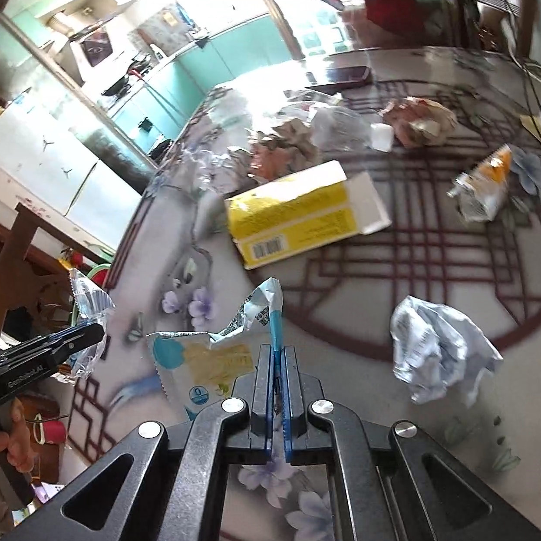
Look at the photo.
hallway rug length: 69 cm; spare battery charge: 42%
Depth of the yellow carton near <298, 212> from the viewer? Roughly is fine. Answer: The yellow carton near <298, 212> is at a depth of 23 centimeters.
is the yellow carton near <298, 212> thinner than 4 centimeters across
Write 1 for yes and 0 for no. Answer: 0
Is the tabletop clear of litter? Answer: No, it's littered
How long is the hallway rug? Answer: 69 cm
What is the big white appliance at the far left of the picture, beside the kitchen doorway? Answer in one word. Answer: Refrigerator
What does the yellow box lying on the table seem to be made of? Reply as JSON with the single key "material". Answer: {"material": "cardboard"}
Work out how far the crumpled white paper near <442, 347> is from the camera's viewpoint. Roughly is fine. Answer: In camera coordinates, the crumpled white paper near <442, 347> has a depth of 13 centimeters.
